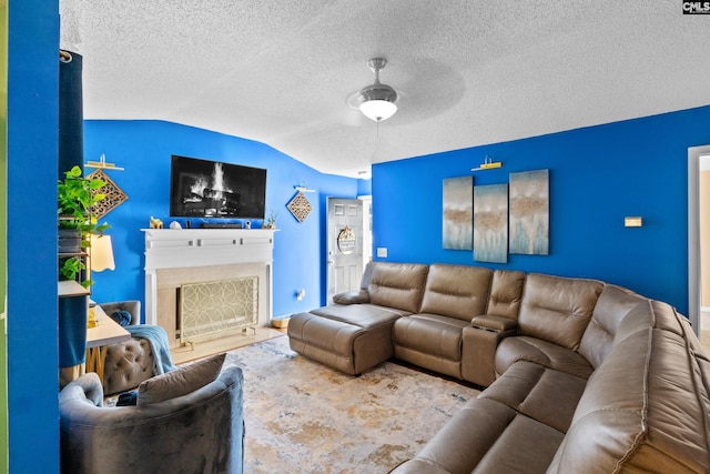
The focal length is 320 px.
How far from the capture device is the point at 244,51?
212 cm

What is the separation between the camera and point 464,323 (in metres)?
3.13

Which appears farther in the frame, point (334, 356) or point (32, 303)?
point (334, 356)

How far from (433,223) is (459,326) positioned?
4.88 feet

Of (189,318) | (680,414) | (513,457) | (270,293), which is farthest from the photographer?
(270,293)

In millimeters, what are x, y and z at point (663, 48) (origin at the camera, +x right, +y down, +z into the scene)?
(1840, -1123, 1934)

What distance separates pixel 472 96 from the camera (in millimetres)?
2689

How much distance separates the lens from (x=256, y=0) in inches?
64.6

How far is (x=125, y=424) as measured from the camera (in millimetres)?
1214

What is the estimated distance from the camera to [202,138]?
3.88 m

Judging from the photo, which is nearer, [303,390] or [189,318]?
[303,390]

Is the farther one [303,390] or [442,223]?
[442,223]

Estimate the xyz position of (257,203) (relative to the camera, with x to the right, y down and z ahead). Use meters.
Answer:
(-1.27, -0.44, 4.26)

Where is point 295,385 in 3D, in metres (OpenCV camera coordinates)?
(-0.51, 1.29, 2.81)

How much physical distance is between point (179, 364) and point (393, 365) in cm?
218

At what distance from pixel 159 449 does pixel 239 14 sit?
208 centimetres

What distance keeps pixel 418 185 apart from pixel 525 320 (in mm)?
2074

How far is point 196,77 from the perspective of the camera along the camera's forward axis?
249cm

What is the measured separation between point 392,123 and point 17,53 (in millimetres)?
2849

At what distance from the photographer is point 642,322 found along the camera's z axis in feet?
4.84

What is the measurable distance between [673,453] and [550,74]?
243 centimetres

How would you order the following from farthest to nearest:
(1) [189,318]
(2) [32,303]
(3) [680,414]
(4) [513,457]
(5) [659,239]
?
(1) [189,318] > (5) [659,239] > (4) [513,457] > (2) [32,303] > (3) [680,414]

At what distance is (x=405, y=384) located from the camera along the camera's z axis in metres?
2.85
